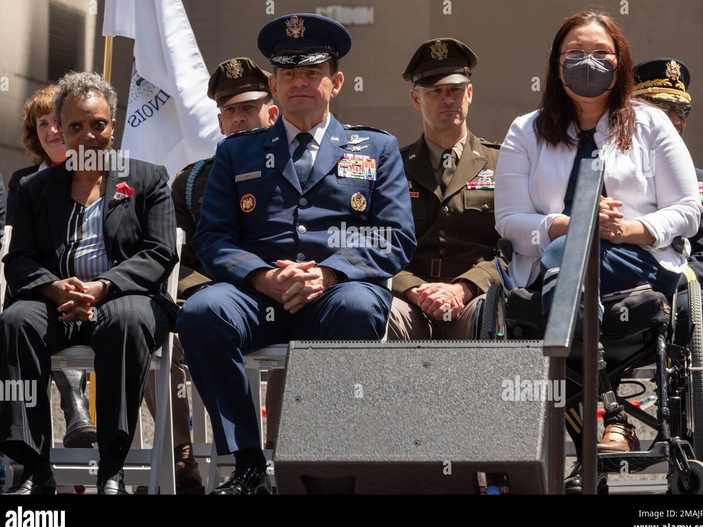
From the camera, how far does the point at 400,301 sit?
33.0ft

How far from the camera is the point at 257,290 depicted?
8946 millimetres

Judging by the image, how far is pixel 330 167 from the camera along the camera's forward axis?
9602mm

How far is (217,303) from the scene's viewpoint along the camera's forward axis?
8.53m

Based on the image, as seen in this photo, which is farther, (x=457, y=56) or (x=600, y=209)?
(x=457, y=56)

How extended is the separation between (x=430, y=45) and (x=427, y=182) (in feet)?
2.38

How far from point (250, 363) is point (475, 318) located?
35.3 inches

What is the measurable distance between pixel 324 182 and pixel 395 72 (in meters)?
7.38

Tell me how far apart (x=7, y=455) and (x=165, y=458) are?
840 millimetres

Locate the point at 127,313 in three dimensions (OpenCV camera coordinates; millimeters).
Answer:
(-819, 181, 8768)

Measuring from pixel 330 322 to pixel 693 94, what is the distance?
837 centimetres

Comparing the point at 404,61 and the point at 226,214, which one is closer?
the point at 226,214

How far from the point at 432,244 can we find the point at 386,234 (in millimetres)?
1231

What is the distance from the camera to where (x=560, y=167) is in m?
9.19

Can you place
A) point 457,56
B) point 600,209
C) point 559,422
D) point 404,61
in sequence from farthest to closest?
1. point 404,61
2. point 457,56
3. point 600,209
4. point 559,422

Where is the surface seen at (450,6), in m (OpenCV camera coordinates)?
(0.70, -1.82, 17.00)

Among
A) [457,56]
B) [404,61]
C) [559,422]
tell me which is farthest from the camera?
[404,61]

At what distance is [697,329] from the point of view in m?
8.64

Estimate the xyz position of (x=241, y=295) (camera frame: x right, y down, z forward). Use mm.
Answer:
(-406, 117, 8814)

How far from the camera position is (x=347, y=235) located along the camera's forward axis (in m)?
9.41

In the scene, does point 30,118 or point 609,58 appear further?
point 30,118

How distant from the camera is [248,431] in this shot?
8360 mm

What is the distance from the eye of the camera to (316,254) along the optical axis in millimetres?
9360
